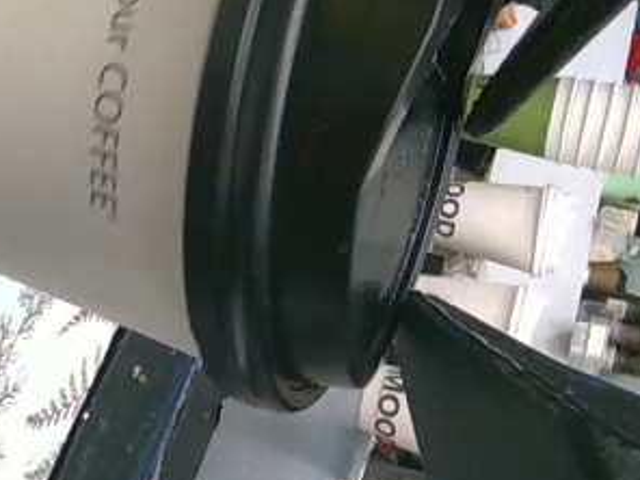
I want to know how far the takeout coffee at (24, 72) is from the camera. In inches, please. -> 4.1
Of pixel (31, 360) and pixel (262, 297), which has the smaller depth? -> pixel (262, 297)
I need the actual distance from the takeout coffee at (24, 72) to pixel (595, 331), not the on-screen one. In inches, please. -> 101.0
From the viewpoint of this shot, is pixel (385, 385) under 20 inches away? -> No
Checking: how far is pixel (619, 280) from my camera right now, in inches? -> 106.2
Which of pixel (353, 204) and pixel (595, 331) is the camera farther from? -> pixel (595, 331)
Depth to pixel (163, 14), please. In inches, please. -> 3.8
